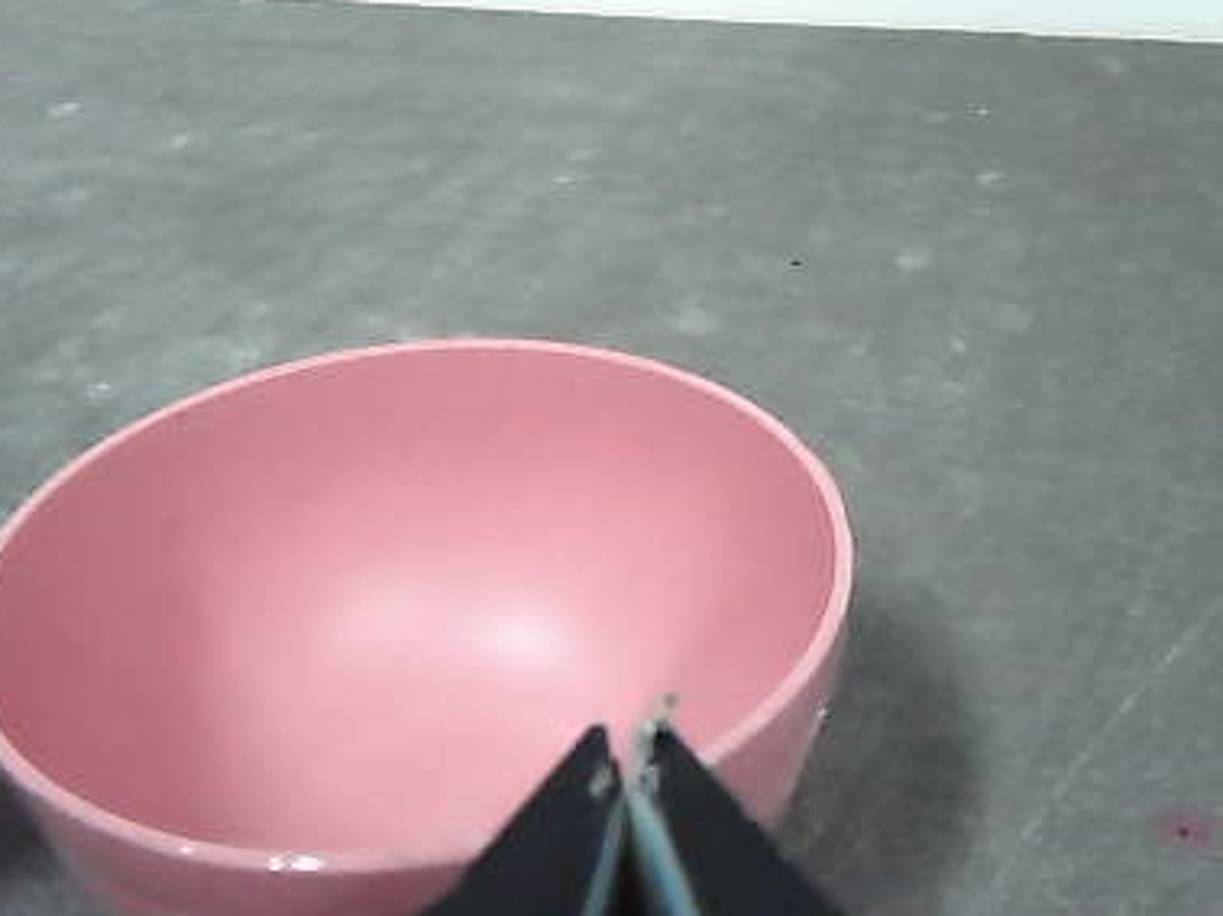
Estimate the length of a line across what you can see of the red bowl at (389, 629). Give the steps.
Physical span ≈ 14.2 cm
Edge pixels: (18, 787), (830, 473)
Span in the image = √((830 − 18)² + (787 − 473)²) = 871 px
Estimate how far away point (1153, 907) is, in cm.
27.3
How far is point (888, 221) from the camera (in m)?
0.546
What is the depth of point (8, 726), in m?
0.231
